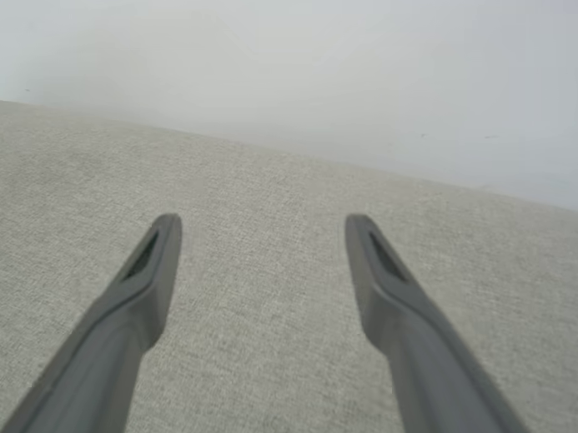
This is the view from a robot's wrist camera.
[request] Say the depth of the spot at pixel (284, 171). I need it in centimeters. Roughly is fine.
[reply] 36
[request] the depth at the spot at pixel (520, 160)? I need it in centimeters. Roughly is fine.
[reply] 50
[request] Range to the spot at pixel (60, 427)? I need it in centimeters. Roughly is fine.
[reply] 6
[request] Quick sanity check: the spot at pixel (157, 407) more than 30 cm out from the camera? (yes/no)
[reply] No.
